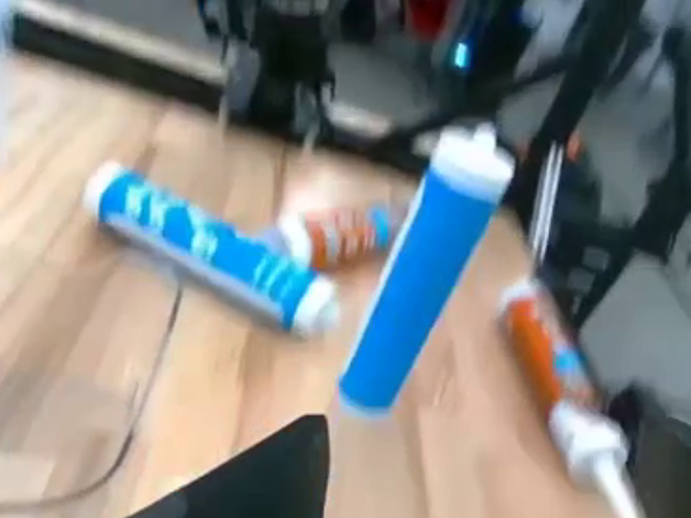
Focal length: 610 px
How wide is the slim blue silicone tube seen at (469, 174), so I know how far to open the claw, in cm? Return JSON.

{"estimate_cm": 4.5}

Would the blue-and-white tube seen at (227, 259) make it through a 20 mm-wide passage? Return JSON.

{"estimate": false}

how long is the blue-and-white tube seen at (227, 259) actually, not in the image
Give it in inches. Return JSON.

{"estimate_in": 9.1}

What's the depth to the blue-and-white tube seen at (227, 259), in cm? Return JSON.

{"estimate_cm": 48.5}

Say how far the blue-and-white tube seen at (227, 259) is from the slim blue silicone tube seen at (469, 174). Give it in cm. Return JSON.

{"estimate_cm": 23.6}

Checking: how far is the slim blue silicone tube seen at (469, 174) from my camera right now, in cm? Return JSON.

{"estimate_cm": 34.0}

